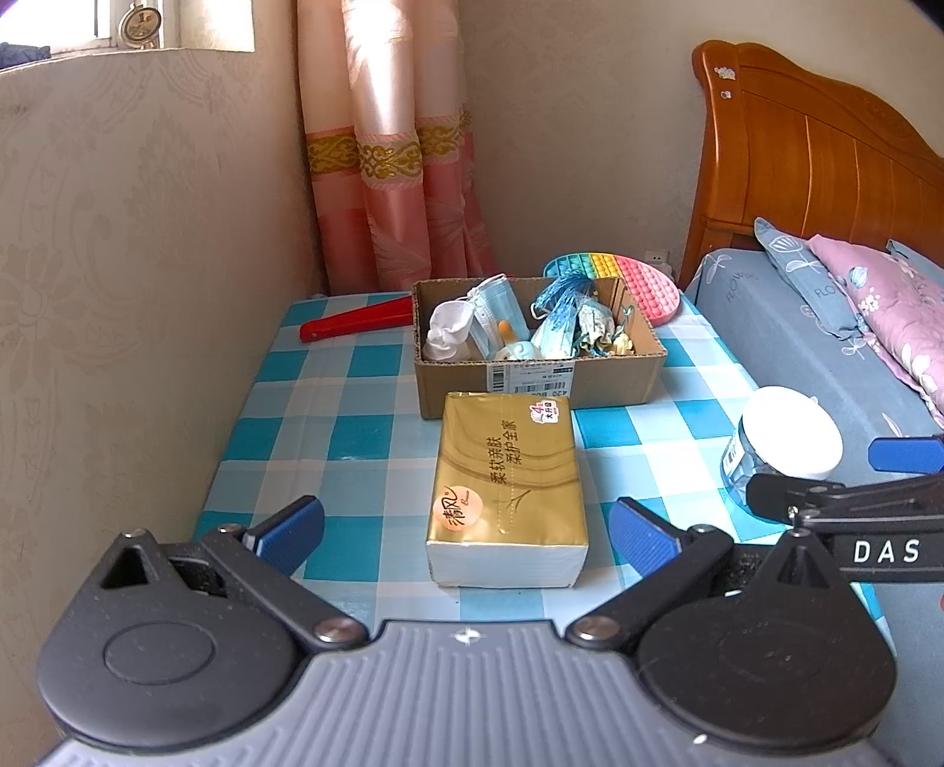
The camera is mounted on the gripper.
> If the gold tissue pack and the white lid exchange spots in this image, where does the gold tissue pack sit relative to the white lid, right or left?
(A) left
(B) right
B
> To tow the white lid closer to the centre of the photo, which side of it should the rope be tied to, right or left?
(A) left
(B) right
A
